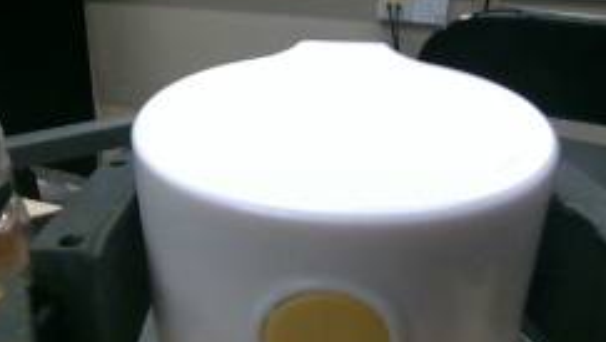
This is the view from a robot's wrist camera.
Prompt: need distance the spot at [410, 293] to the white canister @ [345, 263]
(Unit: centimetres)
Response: 0.9 centimetres.

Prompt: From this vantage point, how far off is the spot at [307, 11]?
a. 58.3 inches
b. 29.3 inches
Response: a.

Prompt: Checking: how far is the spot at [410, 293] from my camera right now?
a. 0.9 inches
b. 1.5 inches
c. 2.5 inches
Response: c.

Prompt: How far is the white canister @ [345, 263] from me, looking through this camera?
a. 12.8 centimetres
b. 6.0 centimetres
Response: b.

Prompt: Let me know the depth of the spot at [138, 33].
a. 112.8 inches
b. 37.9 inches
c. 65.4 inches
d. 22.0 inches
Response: c.

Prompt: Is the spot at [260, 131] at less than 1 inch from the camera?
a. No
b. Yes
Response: a.

